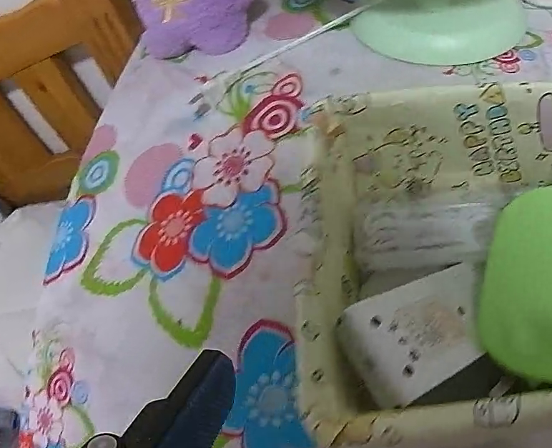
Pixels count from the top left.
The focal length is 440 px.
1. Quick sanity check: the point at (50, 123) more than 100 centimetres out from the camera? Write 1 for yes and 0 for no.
0
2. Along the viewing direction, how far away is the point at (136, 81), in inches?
17.8 inches
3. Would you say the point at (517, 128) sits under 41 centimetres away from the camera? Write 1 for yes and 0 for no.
1
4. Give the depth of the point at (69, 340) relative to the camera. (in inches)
12.0 inches
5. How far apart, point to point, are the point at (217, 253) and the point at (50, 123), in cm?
52.3 centimetres
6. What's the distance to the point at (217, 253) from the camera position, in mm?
303 millimetres
